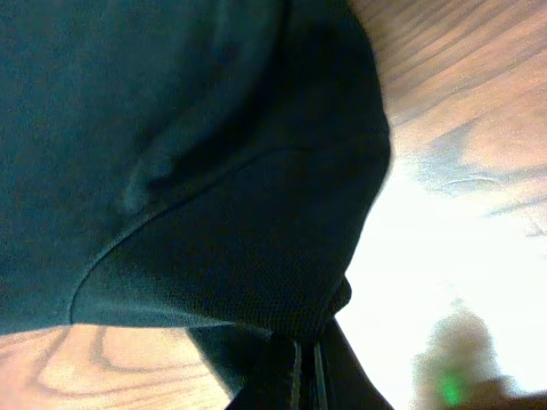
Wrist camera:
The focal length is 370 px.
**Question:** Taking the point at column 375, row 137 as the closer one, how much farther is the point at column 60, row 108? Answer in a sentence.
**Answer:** That's about 1.3 in.

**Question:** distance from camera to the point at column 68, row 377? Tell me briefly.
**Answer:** About 14.5 in from the camera.

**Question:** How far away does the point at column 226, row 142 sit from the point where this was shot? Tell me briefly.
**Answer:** 8.5 in from the camera.

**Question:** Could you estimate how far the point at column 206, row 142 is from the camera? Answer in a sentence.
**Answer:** The depth is 8.6 in.

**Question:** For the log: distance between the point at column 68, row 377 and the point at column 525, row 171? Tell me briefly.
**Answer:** roughly 16.6 in

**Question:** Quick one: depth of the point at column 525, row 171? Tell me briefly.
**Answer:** 7.5 in from the camera.

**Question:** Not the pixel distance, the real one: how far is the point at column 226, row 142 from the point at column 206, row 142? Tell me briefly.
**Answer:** Close to 0.5 in.

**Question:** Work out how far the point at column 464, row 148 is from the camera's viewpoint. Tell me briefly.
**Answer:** Roughly 7.7 in from the viewpoint.

